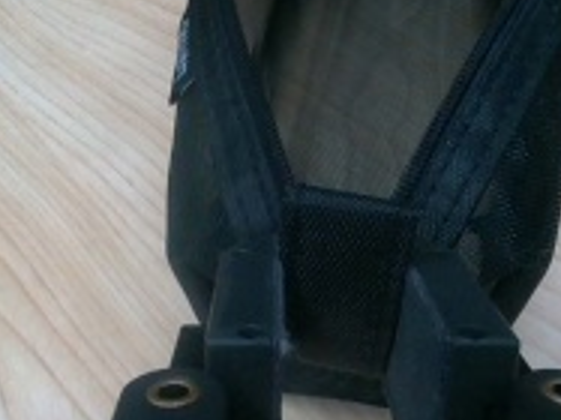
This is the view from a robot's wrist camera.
Operator: 0.4 meters — is the spot at pixel (76,256) closer than that to the camera? Answer yes or no.
Robot: Yes.
Operator: i need the depth for the spot at pixel (256,205)
Robot: 0.097 meters.
Operator: What's the distance from my viewpoint to the spot at pixel (127,352)?
Robot: 0.168 meters.
Operator: Work out how far the spot at pixel (100,301) is from the camera's viewpoint.
Robot: 0.179 meters.
Operator: What's the distance from my viewpoint to the spot at pixel (418,115)?
Robot: 0.213 meters.
Operator: What's the range from the camera to the spot at pixel (511,298)?
Robot: 0.112 meters.
Operator: Camera-to-spot at pixel (427,250) range?
Robot: 0.095 meters.
Operator: need distance the spot at pixel (427,250) to the spot at pixel (418,115)
Robot: 0.125 meters.
